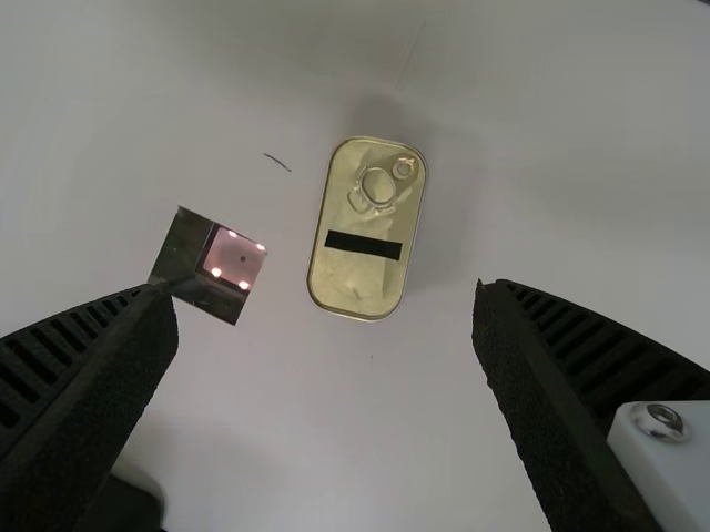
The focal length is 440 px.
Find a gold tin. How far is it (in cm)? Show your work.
Position in the image: (373, 193)
Edges: (349, 316), (383, 140)
Span in the image = sqrt((383 - 349)**2 + (316 - 140)**2) = 179 px
Real span ~ 10.1 cm
Depth = focal length * real span / span in the image = 440 * 10.1 / 179 = 24.8 cm
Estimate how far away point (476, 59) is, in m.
0.280
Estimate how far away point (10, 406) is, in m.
0.068
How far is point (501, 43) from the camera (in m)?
0.278
